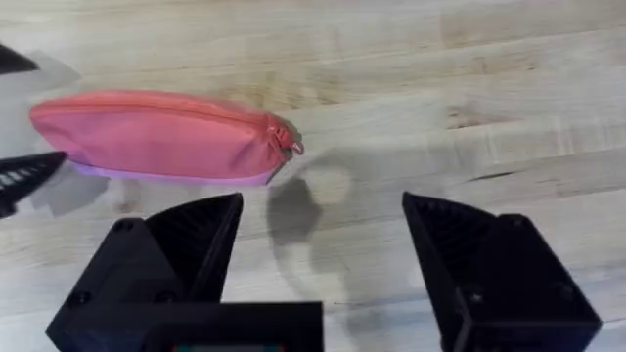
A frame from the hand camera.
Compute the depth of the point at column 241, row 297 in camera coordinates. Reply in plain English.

Relative to the camera, the point at column 241, row 297 sits at a depth of 38.4 centimeters.

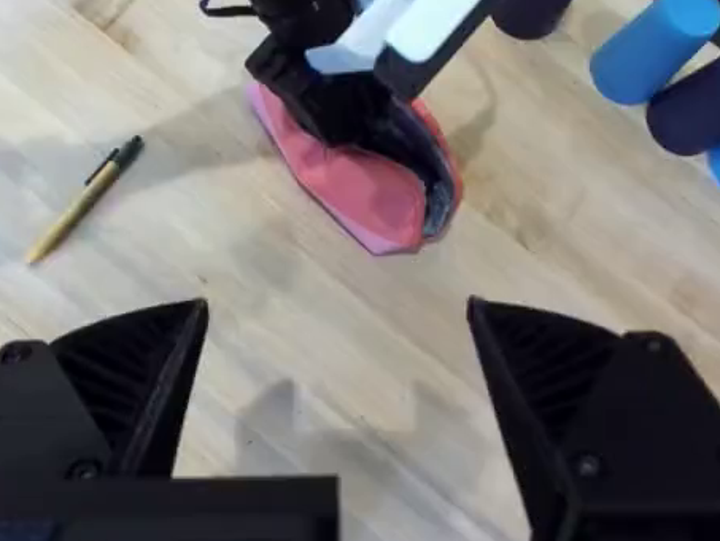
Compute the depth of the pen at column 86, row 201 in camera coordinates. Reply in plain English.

Relative to the camera, the pen at column 86, row 201 sits at a depth of 50.0 centimeters.

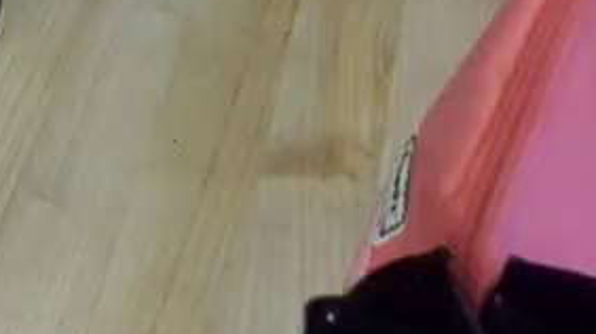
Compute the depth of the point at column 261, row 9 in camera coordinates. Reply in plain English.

Relative to the camera, the point at column 261, row 9 sits at a depth of 34.1 centimeters.

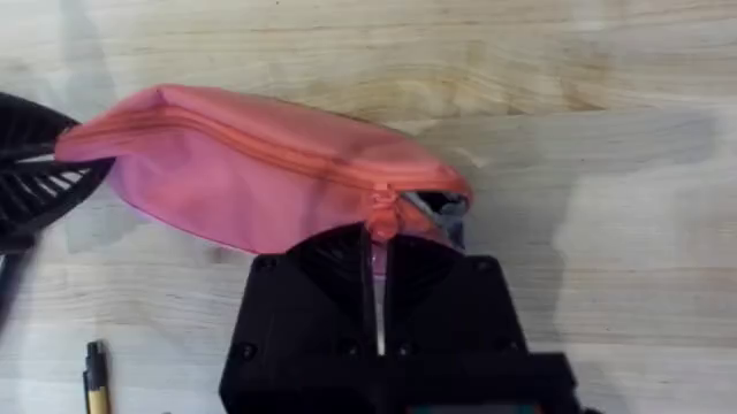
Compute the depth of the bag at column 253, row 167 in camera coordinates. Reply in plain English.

Relative to the camera, the bag at column 253, row 167 sits at a depth of 21.6 centimeters.

